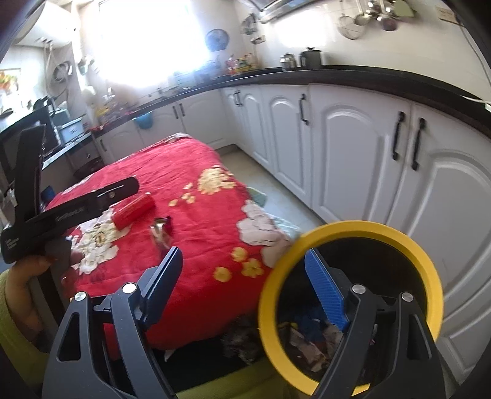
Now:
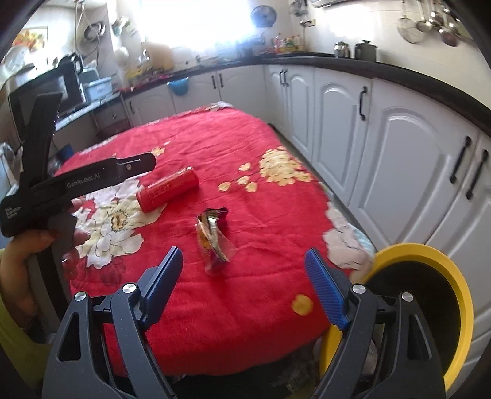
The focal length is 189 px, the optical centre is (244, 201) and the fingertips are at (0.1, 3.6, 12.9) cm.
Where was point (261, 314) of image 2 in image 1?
[192, 283]
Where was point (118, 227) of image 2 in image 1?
[100, 243]
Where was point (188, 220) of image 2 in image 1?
[148, 229]
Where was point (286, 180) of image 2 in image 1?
[214, 190]
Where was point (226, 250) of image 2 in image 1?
[169, 244]
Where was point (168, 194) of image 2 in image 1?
[134, 214]
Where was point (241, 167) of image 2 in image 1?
[185, 186]
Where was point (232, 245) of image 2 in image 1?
[174, 240]
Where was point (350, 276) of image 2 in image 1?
[262, 251]
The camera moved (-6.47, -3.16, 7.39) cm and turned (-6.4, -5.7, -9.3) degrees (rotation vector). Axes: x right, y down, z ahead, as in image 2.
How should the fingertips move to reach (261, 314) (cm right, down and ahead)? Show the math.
Same point in image 1: (192, 283)
Lens distortion: too large to triangulate
Depth by eye ≈ 13.4 cm
Right of the camera ≈ 1.4 cm
Down from the camera ≈ 9.3 cm
Offset = (right, down, depth) − fingertips = (1.4, 9.3, 13.4) − (0.1, 3.6, 12.9) = (1.3, 5.7, 0.5) cm
Would the fingertips close on that exact spot? no
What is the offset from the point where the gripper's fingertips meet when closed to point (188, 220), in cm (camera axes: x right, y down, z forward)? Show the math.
Same point in image 1: (148, 229)
Lens distortion: too large to triangulate
Depth by eye ≈ 21.9 cm
Right of the camera = (x − centre x) × depth / focal length = (188 − 244) × 21.9 / 189 = -6.5 cm
Down from the camera = (y − centre y) × depth / focal length = (220 − 201) × 21.9 / 189 = 2.2 cm
Offset = (right, down, depth) − fingertips = (-6.5, 2.2, 21.9) − (0.1, 3.6, 12.9) = (-6.6, -1.4, 9.0) cm
Would the fingertips close on that exact spot? no
